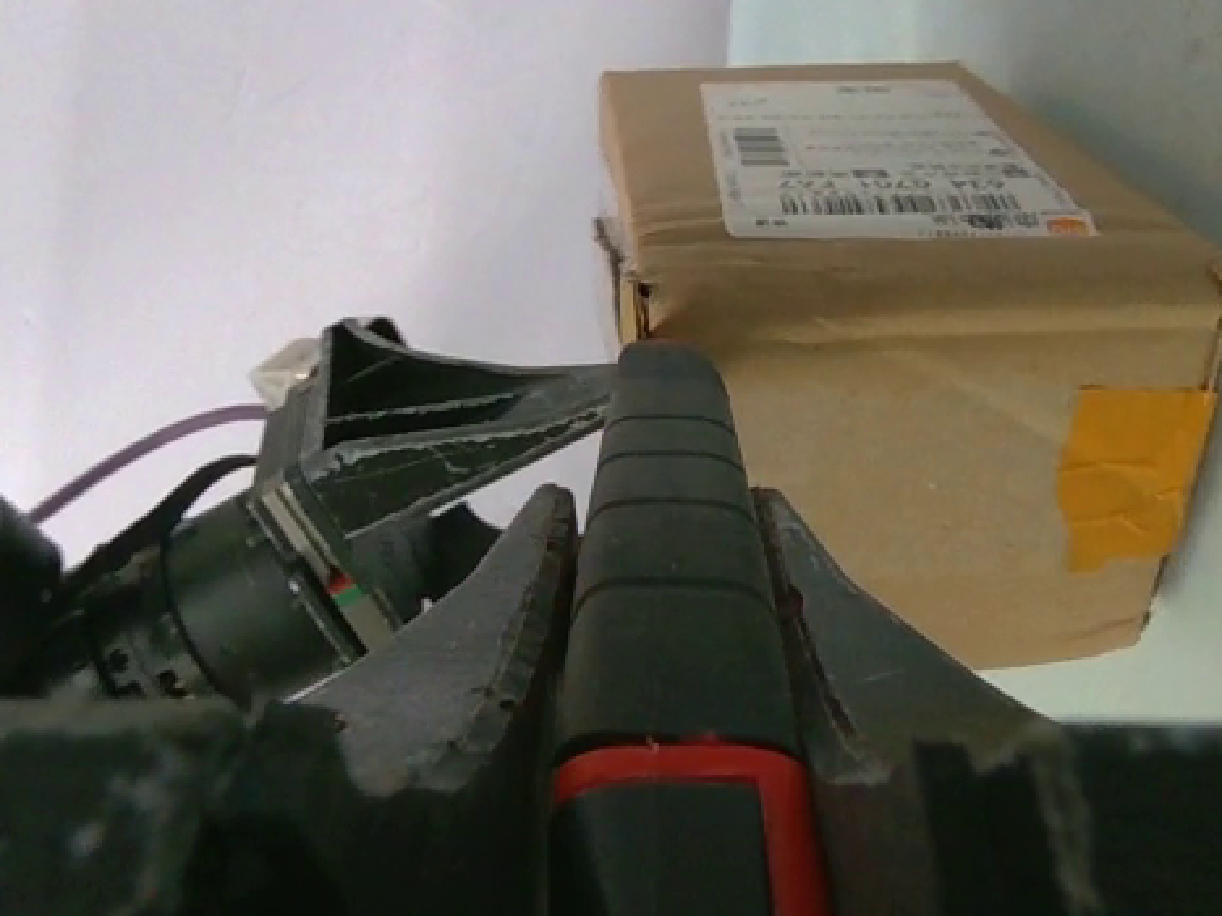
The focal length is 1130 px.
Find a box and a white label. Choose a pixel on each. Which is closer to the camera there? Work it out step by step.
Box: pixel (956, 312), depth ≈ 22.0 cm
White label: pixel (856, 160), depth ≈ 27.0 cm
Depths: 22.0 < 27.0
Closer to the camera: box
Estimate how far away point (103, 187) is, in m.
0.74
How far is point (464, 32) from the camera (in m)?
0.81
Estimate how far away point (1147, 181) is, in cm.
28.4
